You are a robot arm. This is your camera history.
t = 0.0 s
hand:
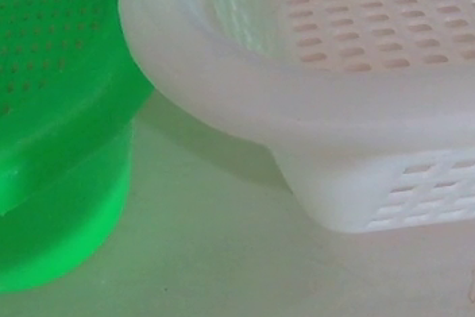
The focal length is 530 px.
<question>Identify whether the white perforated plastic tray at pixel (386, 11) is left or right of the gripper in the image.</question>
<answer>My answer: right.</answer>
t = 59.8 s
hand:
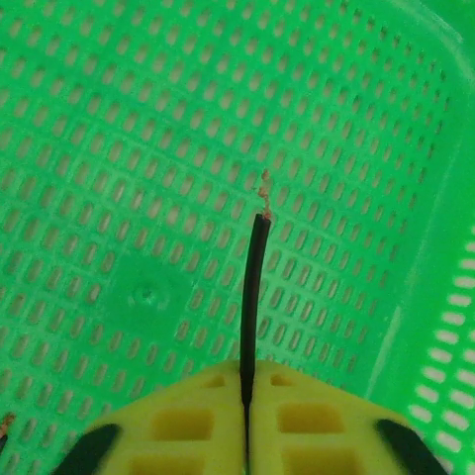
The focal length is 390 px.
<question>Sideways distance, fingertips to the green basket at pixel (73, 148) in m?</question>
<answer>It comes to 0.058 m left.</answer>
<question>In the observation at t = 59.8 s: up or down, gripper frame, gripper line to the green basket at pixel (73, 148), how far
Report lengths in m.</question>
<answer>0.042 m up relative to the gripper axis.</answer>
